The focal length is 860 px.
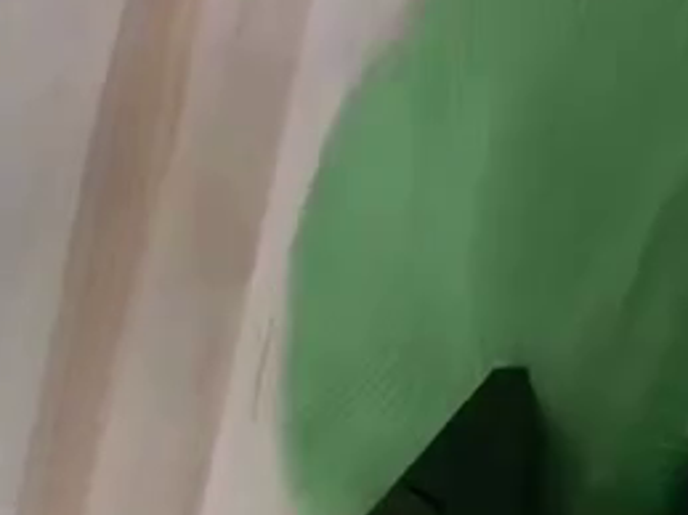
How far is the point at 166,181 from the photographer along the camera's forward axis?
361 millimetres

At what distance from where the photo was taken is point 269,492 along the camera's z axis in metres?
0.332

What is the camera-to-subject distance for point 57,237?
1.199 ft

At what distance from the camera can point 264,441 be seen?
336 millimetres

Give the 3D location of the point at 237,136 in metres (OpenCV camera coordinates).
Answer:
(-0.041, -0.048, 0.359)

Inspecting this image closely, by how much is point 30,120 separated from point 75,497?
0.499ft

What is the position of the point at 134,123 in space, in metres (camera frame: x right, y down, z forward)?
(-0.083, -0.054, 0.368)

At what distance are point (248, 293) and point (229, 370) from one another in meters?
0.030

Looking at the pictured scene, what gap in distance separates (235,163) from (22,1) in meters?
0.118

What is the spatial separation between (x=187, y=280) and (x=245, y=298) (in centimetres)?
2.5

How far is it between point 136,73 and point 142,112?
1.7cm

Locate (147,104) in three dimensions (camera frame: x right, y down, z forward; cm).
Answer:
(-7.8, -6.2, 36.8)

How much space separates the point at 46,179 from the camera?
371 mm

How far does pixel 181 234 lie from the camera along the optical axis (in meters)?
0.356

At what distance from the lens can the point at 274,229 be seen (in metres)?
0.349

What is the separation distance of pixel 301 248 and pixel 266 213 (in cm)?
2.0

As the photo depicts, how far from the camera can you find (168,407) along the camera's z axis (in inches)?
13.59

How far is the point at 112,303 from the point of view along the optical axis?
35.6cm
